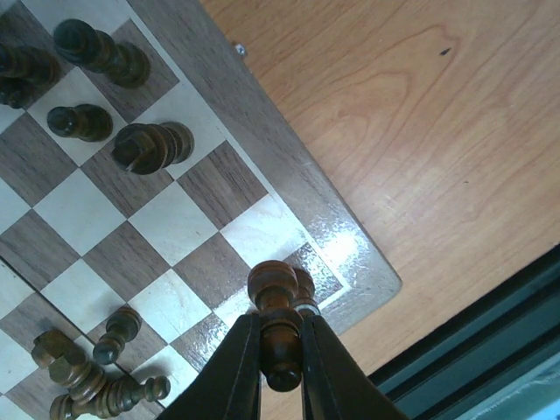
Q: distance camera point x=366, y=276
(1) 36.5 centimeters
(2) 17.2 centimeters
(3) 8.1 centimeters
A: (2)
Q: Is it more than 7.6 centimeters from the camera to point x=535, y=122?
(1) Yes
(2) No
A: (1)
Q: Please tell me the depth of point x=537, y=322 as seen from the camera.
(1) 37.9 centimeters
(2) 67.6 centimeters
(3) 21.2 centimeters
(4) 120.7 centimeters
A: (3)
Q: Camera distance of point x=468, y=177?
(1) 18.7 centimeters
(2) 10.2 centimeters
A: (1)
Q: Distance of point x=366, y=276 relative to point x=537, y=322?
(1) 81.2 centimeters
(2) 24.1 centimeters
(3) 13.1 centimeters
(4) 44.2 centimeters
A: (3)
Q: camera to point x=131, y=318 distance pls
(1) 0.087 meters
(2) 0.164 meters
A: (2)
